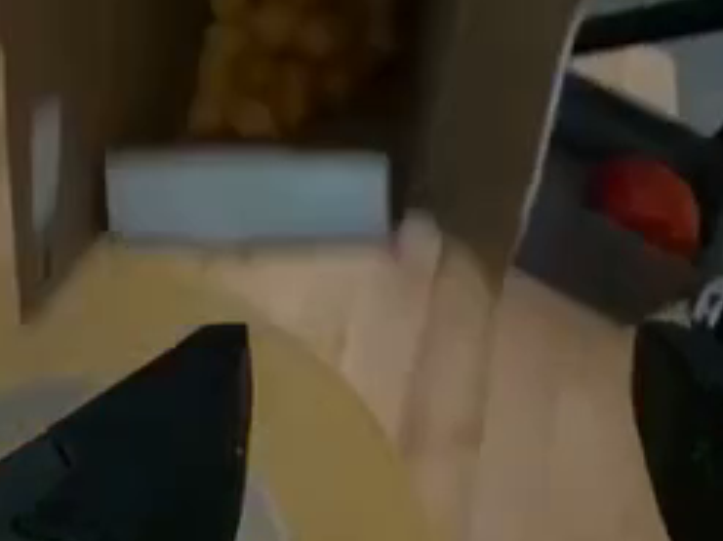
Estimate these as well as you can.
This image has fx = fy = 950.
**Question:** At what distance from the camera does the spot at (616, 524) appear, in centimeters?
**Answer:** 56 cm

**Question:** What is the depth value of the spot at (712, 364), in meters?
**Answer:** 0.09 m

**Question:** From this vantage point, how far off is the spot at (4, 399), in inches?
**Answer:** 15 in

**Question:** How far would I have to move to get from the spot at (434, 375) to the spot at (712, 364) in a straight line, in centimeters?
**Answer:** 48 cm

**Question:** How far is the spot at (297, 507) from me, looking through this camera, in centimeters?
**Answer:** 48 cm

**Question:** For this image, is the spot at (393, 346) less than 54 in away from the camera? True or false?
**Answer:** true

